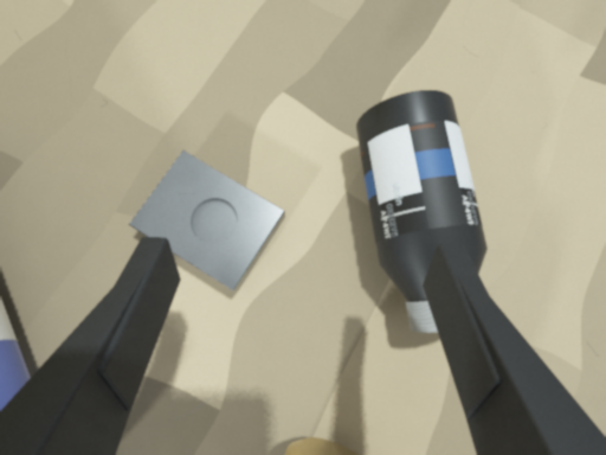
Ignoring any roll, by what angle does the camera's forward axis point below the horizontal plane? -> Approximately 79 deg.
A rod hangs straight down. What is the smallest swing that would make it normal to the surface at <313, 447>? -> Approximately 90 deg.
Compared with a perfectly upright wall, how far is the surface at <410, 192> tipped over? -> Approximately 60 deg.
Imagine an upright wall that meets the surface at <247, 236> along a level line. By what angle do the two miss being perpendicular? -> Approximately 0 deg.
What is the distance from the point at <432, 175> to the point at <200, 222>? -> Approximately 0.11 m.
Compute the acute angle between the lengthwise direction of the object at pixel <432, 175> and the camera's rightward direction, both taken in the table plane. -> Approximately 83 deg.
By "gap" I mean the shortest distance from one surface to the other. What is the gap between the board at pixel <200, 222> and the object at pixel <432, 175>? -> Approximately 0.04 m.
